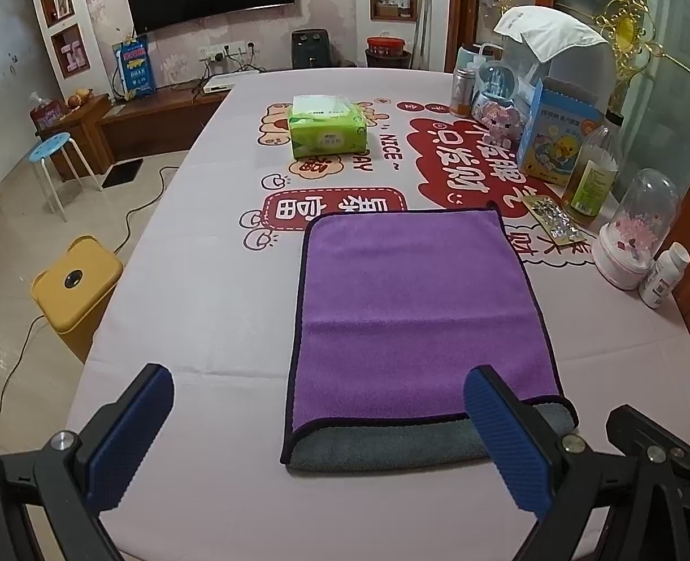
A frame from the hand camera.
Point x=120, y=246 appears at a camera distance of 151 cm.
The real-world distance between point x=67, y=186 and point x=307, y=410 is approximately 268 cm.
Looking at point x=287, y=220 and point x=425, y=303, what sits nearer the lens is point x=425, y=303.
